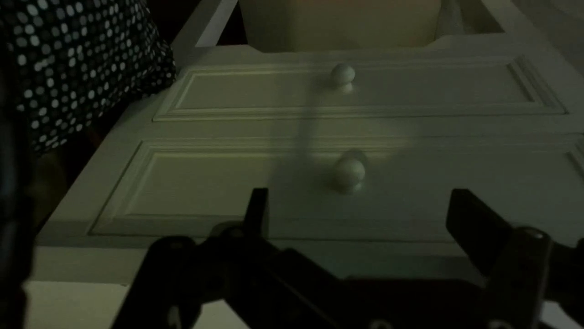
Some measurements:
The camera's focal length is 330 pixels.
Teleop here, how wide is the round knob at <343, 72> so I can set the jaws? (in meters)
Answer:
about 0.019m
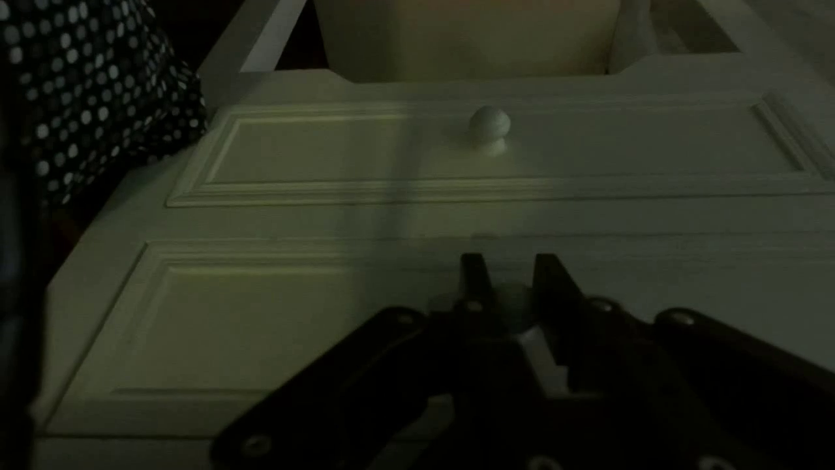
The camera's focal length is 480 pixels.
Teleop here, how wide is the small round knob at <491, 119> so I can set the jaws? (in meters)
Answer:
about 0.019m
